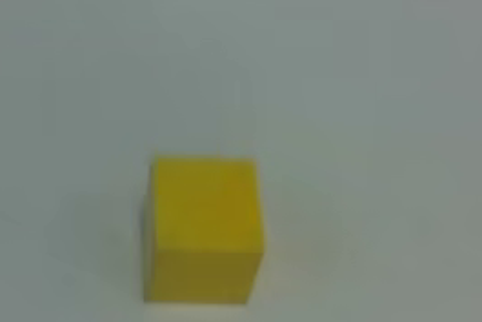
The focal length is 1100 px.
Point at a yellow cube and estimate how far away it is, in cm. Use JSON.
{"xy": [204, 224], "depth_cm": 37.5}
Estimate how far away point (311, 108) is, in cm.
46.7
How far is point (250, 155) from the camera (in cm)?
44.8
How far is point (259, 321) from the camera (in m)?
0.404
